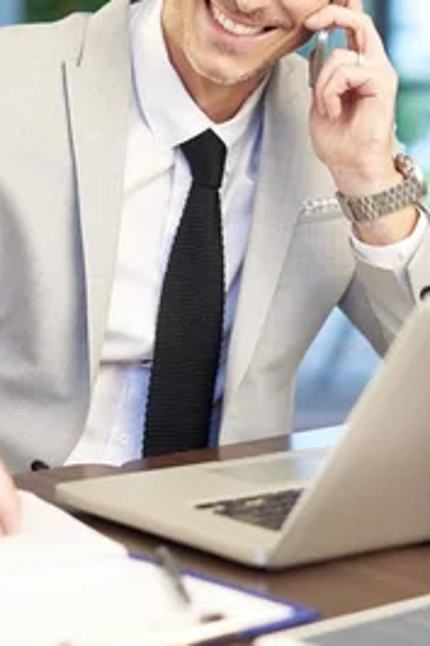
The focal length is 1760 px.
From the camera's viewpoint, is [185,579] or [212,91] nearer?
[185,579]

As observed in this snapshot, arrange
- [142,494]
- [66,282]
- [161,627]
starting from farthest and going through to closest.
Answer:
[66,282], [142,494], [161,627]

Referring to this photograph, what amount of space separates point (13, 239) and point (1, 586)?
31.1 inches

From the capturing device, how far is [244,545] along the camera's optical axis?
1.27m

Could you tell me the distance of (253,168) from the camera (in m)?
2.08

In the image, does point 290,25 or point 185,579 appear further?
point 290,25

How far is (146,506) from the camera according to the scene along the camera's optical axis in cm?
139

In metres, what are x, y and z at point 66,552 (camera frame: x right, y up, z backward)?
(-0.10, -0.16, -1.21)

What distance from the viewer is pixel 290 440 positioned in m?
1.80

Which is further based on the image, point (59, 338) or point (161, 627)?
point (59, 338)

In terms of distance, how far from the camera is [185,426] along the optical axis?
196 centimetres

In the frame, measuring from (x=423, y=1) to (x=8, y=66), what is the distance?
10.9 meters

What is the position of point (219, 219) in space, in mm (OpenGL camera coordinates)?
(6, 117, -1999)

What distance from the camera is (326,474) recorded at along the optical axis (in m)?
1.18

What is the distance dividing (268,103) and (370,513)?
91 cm

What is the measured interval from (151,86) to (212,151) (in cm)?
11

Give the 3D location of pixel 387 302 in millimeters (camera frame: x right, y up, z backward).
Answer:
(191, 23, -1946)

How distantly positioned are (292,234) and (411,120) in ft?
35.1

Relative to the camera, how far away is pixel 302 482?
152 centimetres

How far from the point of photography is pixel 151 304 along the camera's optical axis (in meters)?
1.99

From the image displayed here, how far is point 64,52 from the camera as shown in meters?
1.98

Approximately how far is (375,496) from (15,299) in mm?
760

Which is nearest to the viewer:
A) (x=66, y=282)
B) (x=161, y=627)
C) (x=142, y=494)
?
(x=161, y=627)
